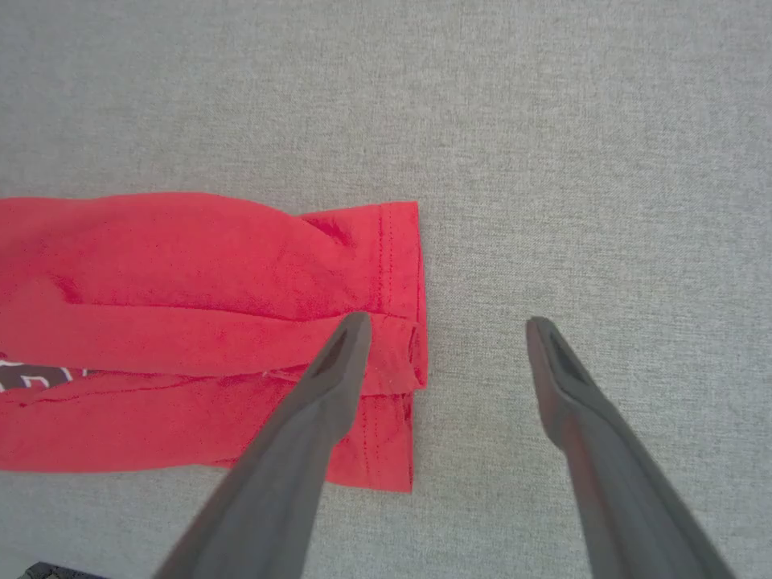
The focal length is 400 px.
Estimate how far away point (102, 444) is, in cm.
18.4
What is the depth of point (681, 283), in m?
0.17
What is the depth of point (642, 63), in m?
0.19
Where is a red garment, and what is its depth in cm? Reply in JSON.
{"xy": [184, 292], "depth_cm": 17.8}
